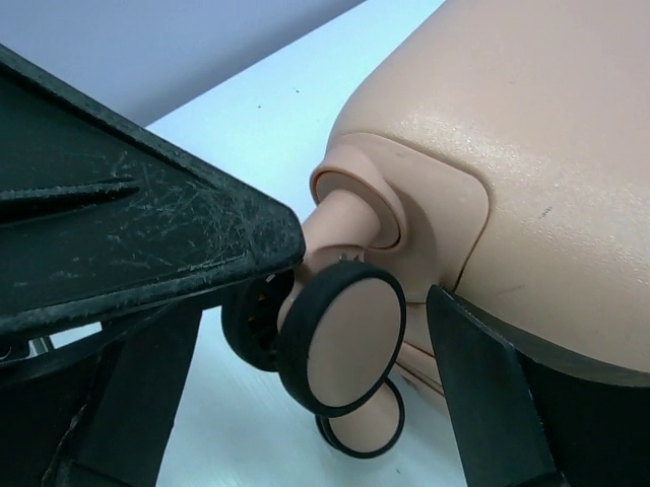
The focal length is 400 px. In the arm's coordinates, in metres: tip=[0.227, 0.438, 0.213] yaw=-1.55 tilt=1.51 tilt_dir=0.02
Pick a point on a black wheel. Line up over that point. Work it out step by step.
Black wheel: pixel (249, 317)
Where the gripper would land: (312, 298)
Gap right in the image ≈ -0.028 m
Gap up in the image ≈ 0.002 m
Image right, in the arm's axes = (cos(yaw), sin(yaw)) = (cos(-1.55), sin(-1.55)) = (0.021, -1.000)
Image up, in the arm's axes = (-sin(yaw), cos(yaw)) = (1.000, 0.021)
Move = gap right × image right + gap up × image up = -0.028 × (0.021, -1.000) + 0.002 × (1.000, 0.021) = (0.001, 0.028) m
Target = tip + move = (0.227, 0.438) + (0.001, 0.028) = (0.228, 0.466) m
Distance to move = √(0.001² + 0.028²) = 0.028 m
Lined up before the move (within 0.02 m)? 0.028 ≥ 0.02, so no
